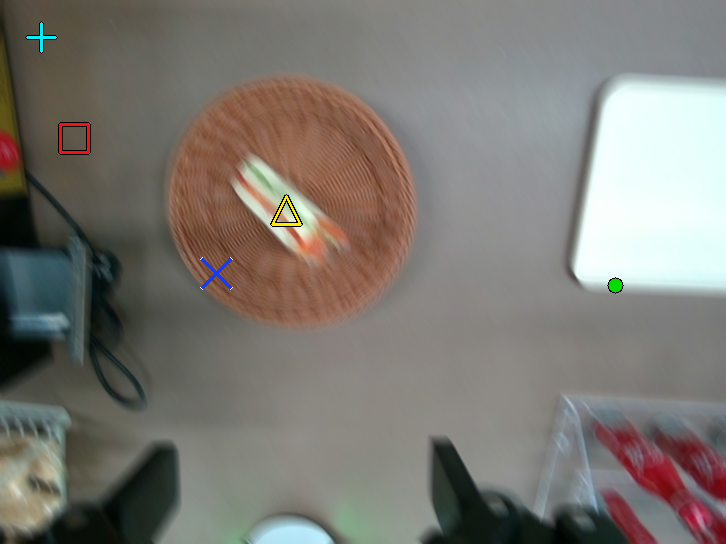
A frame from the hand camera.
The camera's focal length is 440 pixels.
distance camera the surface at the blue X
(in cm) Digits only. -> 55.3
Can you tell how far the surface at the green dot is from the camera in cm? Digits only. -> 60.6
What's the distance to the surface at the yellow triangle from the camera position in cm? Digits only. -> 48.0
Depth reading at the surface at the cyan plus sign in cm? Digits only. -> 51.9
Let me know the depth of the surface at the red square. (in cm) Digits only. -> 54.8
